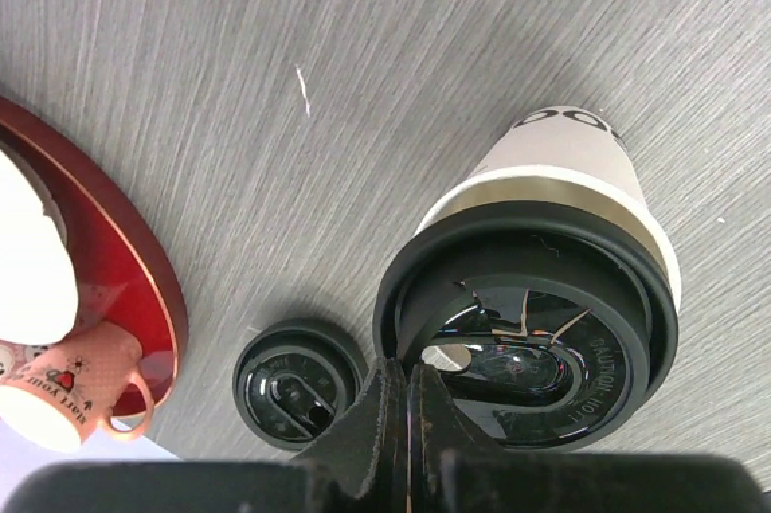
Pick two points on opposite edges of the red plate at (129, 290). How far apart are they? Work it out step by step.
Physical span ≈ 21.4 cm
Edge pixels: (47, 125), (167, 396)
Apparent span = √((167 − 47)² + (396 − 125)²) = 296 px
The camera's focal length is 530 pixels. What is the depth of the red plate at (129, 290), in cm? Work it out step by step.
Depth = focal length × physical span / apparent span = 530 × 21.4 / 296 = 38.3 cm
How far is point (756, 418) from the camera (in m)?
0.310
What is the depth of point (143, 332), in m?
0.425
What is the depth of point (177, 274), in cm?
37.8
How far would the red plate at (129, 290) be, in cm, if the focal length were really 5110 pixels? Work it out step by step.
Depth = focal length × physical span / apparent span = 5110 × 21.4 / 296 = 369.4 cm
